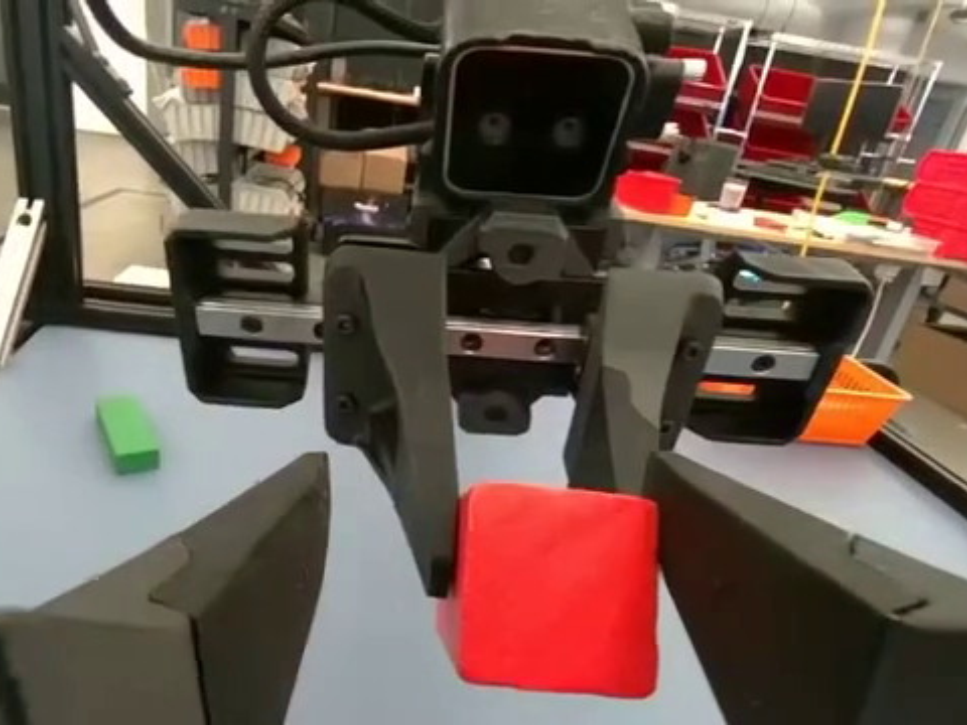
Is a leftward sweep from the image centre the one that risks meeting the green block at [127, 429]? yes
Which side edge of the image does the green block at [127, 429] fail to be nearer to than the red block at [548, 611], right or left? right
